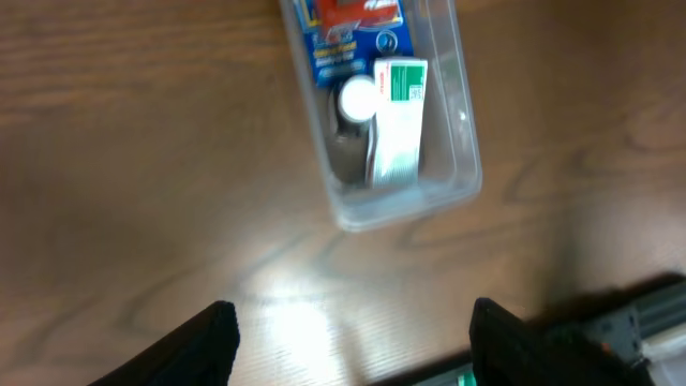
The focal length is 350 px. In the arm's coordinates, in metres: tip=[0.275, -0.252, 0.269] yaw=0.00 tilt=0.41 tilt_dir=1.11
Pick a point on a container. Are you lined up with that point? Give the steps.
Container: at (366, 208)
Spot straight below the gripper: (293, 201)
Gap right in the picture ≈ 0.061 m
Gap up in the picture ≈ 0.001 m
Picture right, in the arm's axes = (cos(yaw), sin(yaw)) = (cos(0.00), sin(0.00)) = (1.000, 0.000)
Picture up, in the arm's axes = (-sin(yaw), cos(yaw)) = (0.000, 1.000)
Move = gap right × picture right + gap up × picture up = 0.061 × (1.000, 0.000) + 0.001 × (0.000, 1.000) = (0.061, 0.001) m
Target = tip + move = (0.275, -0.252) + (0.061, 0.001) = (0.336, -0.251) m
Length of the move = √(0.061² + 0.001²) = 0.061 m
Lined up (within 0.02 m)? 0.061 ≥ 0.02, so no
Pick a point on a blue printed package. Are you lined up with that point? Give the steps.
Blue printed package: at (341, 58)
Spot straight below the gripper: (293, 201)
Gap right in the picture ≈ 0.043 m
Gap up in the picture ≈ 0.139 m
Picture right, in the arm's axes = (cos(yaw), sin(yaw)) = (cos(0.00), sin(0.00)) = (1.000, 0.000)
Picture up, in the arm's axes = (-sin(yaw), cos(yaw)) = (0.000, 1.000)
Move = gap right × picture right + gap up × picture up = 0.043 × (1.000, 0.000) + 0.139 × (0.000, 1.000) = (0.043, 0.139) m
Target = tip + move = (0.275, -0.252) + (0.043, 0.139) = (0.318, -0.113) m
Length of the move = √(0.043² + 0.139²) = 0.145 m
Lined up (within 0.02 m)? 0.145 ≥ 0.02, so no
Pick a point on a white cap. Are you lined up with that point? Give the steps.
White cap: at (358, 98)
Spot straight below the gripper: (293, 201)
Gap right in the picture ≈ 0.041 m
Gap up in the picture ≈ 0.089 m
Picture right, in the arm's axes = (cos(yaw), sin(yaw)) = (cos(0.00), sin(0.00)) = (1.000, 0.000)
Picture up, in the arm's axes = (-sin(yaw), cos(yaw)) = (0.000, 1.000)
Move = gap right × picture right + gap up × picture up = 0.041 × (1.000, 0.000) + 0.089 × (0.000, 1.000) = (0.041, 0.089) m
Target = tip + move = (0.275, -0.252) + (0.041, 0.089) = (0.316, -0.163) m
Length of the move = √(0.041² + 0.089²) = 0.098 m
Lined up (within 0.02 m)? 0.098 ≥ 0.02, so no
